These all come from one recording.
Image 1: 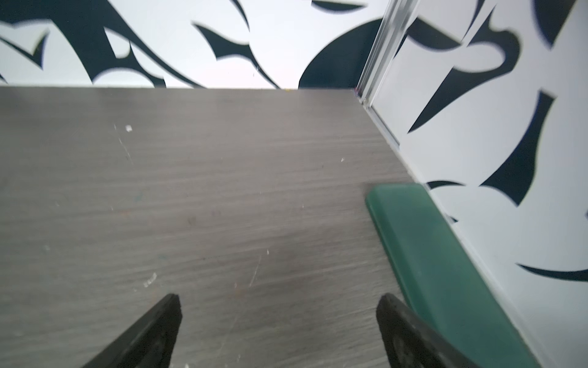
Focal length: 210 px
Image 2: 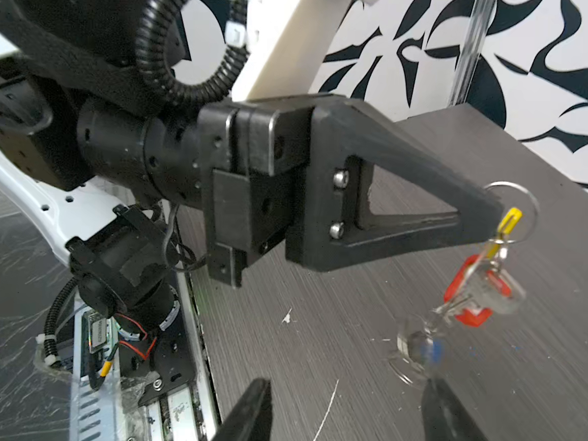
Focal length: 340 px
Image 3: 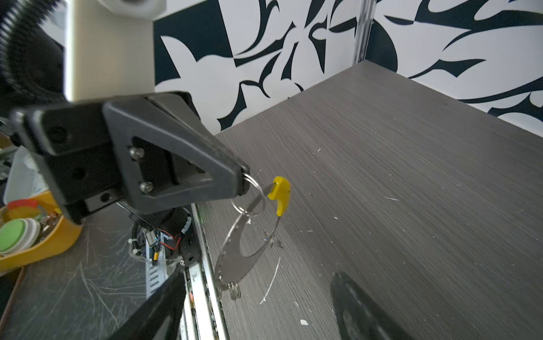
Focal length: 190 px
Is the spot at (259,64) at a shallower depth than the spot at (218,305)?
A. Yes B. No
B
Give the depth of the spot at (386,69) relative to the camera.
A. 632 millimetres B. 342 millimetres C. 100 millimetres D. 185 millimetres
A
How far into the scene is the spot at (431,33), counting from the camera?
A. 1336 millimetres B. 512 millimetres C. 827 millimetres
B
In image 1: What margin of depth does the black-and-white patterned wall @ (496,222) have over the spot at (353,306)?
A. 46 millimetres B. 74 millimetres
B
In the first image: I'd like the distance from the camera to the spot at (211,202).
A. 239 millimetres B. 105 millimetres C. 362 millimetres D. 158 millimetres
A
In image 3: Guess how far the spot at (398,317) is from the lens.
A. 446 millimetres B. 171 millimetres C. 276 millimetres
C
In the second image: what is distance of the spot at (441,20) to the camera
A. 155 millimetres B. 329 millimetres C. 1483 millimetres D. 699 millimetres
D
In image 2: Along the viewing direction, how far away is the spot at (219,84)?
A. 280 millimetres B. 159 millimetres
B
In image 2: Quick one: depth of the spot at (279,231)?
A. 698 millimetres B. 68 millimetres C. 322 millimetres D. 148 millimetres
D
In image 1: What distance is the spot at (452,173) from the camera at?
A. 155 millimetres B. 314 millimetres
B
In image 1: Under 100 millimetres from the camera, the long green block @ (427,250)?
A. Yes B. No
B
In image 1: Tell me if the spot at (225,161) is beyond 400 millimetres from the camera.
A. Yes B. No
B
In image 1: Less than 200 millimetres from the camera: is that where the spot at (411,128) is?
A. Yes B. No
B
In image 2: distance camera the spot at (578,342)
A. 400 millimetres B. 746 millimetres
A
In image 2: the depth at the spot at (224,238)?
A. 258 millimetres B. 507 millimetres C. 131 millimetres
C
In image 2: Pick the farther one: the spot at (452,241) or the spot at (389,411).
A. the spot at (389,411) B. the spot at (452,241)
A
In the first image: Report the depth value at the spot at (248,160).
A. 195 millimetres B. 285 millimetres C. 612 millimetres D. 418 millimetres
B
